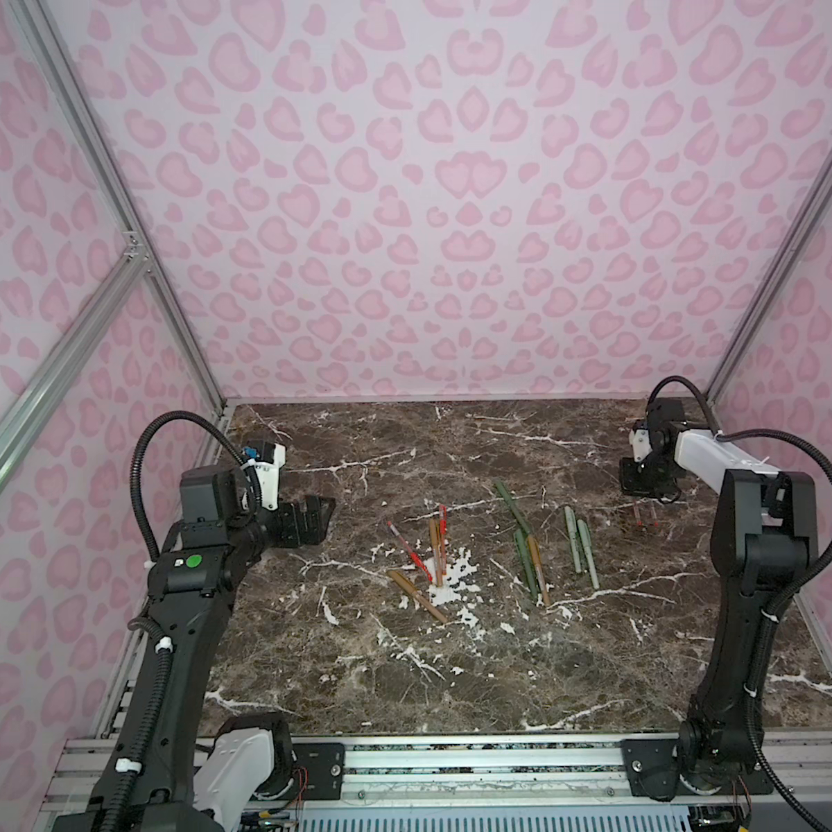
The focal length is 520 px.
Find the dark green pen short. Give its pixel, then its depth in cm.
(521, 544), 97.7 cm
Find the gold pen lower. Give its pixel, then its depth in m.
(394, 573), 0.944 m
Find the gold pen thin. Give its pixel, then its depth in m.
(533, 541), 0.984 m
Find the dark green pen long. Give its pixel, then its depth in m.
(497, 481), 1.071 m
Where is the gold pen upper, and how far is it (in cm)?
(435, 527), 100.2 cm
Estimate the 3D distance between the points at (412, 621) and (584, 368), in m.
0.696
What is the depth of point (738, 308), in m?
1.084
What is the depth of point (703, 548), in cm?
97.8
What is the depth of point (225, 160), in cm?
86.2
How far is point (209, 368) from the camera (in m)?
1.189
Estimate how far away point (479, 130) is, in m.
0.837
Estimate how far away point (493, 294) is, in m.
1.063
